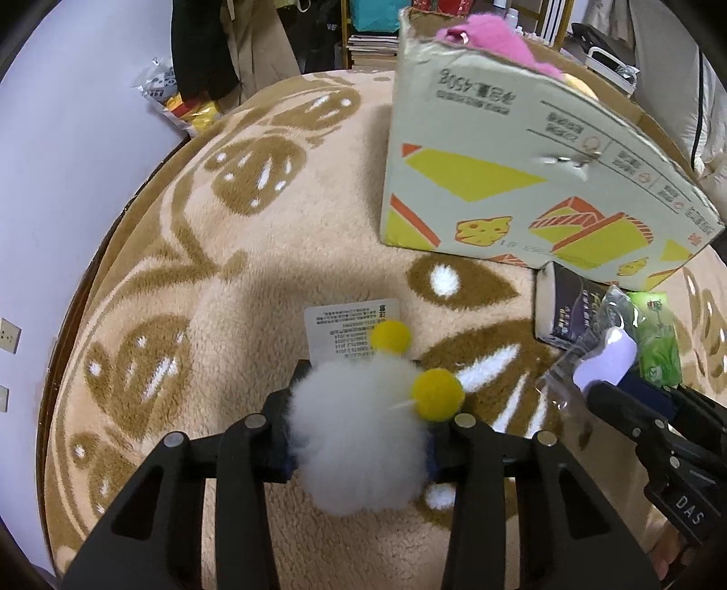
What's the length of the vector from the paper tag at column 345, row 331 to pixel column 590, row 233 in cm?
13.7 centimetres
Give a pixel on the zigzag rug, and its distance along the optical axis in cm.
zigzag rug not found
Compute the norm of the vector from pixel column 462, row 322 to pixel column 453, row 218. I need it in cm.
5.6 centimetres
Point to the brown-patterned rug.
column 226, row 253
